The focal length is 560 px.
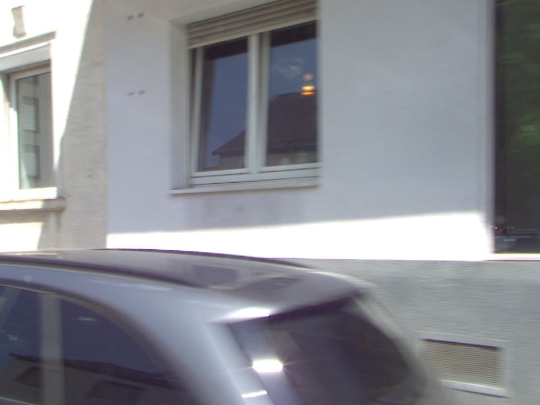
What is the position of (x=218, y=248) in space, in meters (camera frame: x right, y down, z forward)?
(-0.52, 0.44, 5.52)

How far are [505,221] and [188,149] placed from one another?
3.09 metres

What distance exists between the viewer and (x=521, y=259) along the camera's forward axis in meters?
4.37

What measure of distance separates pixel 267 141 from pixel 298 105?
47 centimetres

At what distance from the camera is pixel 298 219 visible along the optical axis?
5159 millimetres

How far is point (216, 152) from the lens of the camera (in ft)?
25.9

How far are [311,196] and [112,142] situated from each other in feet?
8.10

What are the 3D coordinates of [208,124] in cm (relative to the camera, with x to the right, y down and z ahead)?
(-81, -96, 724)

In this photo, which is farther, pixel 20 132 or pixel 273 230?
pixel 20 132

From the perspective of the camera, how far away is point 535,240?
14.4 feet

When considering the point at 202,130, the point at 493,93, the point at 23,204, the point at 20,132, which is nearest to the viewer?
the point at 493,93

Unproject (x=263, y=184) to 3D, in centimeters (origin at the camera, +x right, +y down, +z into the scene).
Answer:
(-8, -17, 563)

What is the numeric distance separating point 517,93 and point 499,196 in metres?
0.76

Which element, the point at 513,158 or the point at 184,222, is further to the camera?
the point at 184,222

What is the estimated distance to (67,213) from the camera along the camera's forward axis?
260 inches

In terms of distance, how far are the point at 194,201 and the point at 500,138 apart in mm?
2773

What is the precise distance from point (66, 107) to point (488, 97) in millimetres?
4602

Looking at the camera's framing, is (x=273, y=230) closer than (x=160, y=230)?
Yes

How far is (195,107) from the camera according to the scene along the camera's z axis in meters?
6.12

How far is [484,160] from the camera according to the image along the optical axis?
450cm

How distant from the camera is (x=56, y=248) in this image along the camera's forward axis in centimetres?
663

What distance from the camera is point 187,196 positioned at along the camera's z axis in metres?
5.70

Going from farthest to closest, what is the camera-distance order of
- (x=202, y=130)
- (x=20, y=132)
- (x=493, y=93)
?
(x=20, y=132)
(x=202, y=130)
(x=493, y=93)
